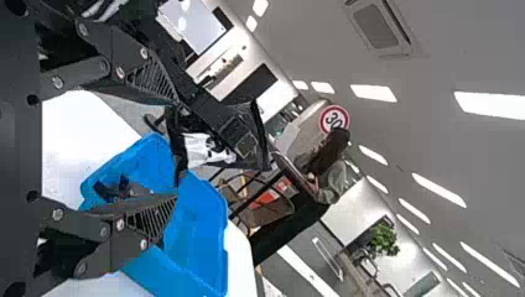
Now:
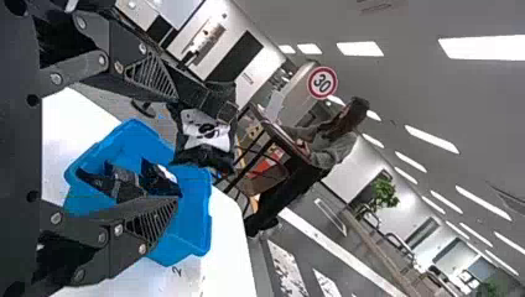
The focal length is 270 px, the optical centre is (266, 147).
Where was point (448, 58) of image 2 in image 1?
[462, 111]
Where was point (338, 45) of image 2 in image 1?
[352, 86]
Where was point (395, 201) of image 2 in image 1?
[396, 250]
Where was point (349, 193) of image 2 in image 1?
[348, 236]
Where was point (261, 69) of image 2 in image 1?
[273, 101]
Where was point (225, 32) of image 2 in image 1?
[243, 63]
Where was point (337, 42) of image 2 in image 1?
[350, 84]
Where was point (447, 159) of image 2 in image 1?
[453, 212]
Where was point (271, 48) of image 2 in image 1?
[285, 82]
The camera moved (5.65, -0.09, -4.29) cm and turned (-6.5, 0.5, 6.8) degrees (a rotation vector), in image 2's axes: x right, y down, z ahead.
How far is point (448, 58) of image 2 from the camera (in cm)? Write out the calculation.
Match in image 1: (462, 111)
Lens distortion: small
With the camera's turn undone = (462, 111) rotated by (6.5, -0.5, -6.8) degrees = (456, 56)
Disparity in x = 456 - 448 = 8 px, too small to triangulate
Estimated depth ≈ 289.8 cm
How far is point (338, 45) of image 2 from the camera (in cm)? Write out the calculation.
Match in image 1: (352, 86)
Lens distortion: small
With the camera's turn undone = (352, 86) rotated by (6.5, -0.5, -6.8) degrees = (342, 43)
Disparity in x = 342 - 338 = 4 px, too small to triangulate
Estimated depth ≈ 462.1 cm
